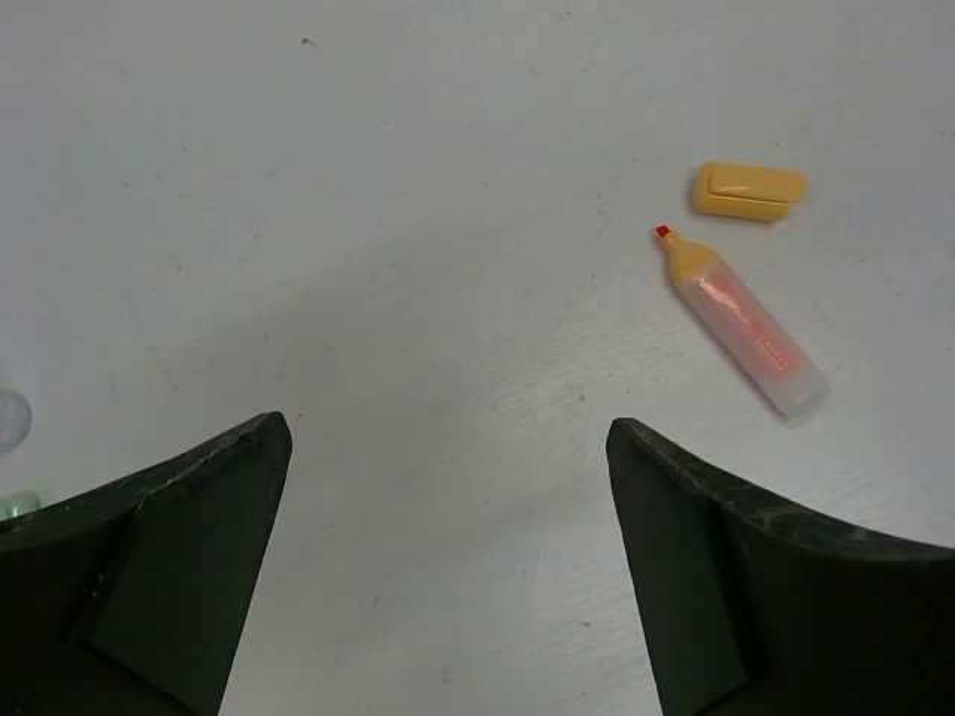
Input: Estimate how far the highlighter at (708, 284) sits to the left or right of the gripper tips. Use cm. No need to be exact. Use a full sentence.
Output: Lining my fingers up with the highlighter at (708, 284) takes a sideways move of 11 cm right.
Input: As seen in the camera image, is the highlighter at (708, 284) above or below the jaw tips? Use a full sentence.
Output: In the camera image, the highlighter at (708, 284) is above the jaw tips.
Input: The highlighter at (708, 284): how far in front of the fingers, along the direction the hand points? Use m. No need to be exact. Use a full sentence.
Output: To be level with the highlighter at (708, 284), the gripper must still advance 0.11 m.
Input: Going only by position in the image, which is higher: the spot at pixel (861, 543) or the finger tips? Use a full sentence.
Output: In the image, the finger tips appear higher than the spot at pixel (861, 543).
